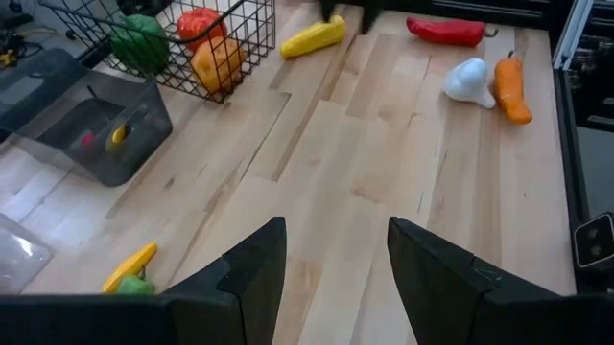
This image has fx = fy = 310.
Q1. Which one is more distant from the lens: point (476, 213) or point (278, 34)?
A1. point (278, 34)

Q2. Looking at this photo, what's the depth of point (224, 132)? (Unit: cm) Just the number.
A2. 43.1

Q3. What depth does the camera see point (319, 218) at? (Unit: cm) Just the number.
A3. 34.7

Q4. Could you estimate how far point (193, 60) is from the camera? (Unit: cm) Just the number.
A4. 44.0

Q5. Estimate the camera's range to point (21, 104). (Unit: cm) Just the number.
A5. 41.5

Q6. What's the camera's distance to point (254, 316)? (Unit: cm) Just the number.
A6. 6.8

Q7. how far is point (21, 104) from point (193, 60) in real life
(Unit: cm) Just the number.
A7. 23.5

